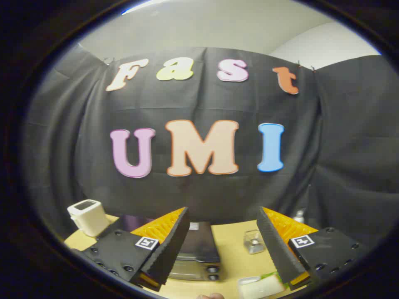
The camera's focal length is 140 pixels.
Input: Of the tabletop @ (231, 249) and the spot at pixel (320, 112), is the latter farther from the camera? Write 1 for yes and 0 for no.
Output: 1
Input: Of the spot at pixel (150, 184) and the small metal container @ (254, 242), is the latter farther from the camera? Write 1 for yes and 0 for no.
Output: 0
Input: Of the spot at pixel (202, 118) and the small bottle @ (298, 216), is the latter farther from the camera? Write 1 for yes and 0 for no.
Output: 0
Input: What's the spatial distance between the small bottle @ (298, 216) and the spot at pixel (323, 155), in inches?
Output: ~23.1 inches
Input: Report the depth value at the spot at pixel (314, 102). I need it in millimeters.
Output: ~684 millimeters
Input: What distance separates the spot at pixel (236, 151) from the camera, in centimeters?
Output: ~70.9 centimeters
